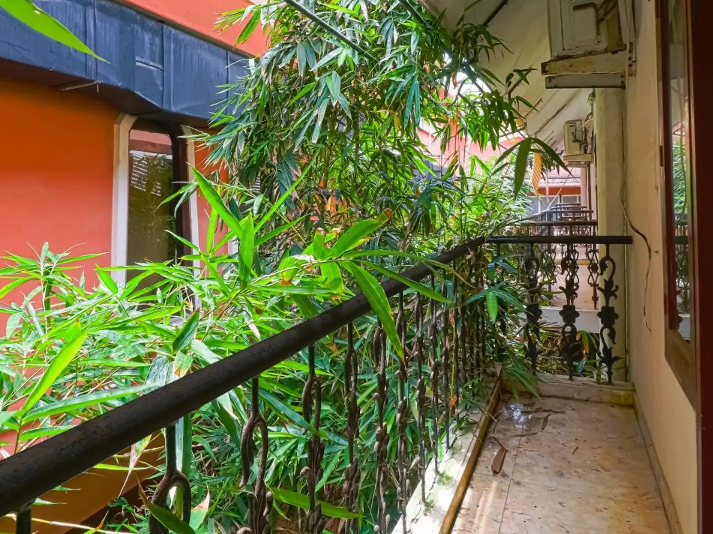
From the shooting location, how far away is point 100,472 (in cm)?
163

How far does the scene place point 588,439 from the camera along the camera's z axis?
7.96ft

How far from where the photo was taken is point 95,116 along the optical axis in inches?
114

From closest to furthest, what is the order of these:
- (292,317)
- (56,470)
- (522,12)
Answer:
(56,470), (292,317), (522,12)

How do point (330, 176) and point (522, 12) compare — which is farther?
point (522, 12)

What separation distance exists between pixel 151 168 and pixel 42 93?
3.24 ft

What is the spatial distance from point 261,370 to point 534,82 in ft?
17.4

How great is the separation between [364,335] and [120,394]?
139 centimetres

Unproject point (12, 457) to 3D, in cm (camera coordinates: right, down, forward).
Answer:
(-32, 17, 44)

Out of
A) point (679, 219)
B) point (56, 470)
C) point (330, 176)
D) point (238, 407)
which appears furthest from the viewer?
point (330, 176)

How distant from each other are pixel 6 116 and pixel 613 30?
324 centimetres

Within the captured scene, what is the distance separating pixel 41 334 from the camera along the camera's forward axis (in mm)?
1068

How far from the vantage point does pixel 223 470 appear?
1.82m

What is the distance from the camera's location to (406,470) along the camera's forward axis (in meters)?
1.88

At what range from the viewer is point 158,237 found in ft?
11.9

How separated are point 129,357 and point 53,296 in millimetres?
748

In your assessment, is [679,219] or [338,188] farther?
[338,188]

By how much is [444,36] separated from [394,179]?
72cm

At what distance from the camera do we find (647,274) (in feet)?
7.53

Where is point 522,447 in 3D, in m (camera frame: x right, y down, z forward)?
(0.72, 0.79, 2.36)

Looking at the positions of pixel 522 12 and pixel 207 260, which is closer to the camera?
pixel 207 260

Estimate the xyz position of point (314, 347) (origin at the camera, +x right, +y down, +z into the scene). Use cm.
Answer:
(-9, 16, 99)

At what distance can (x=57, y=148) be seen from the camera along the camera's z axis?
265 cm
